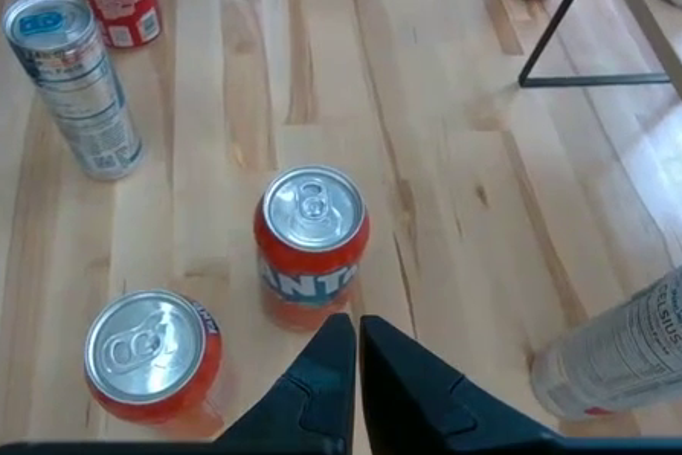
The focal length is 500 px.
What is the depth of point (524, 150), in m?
0.450
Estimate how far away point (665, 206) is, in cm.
43.3
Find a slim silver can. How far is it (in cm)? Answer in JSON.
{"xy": [665, 339], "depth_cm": 22.8}
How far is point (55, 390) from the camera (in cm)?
33.1
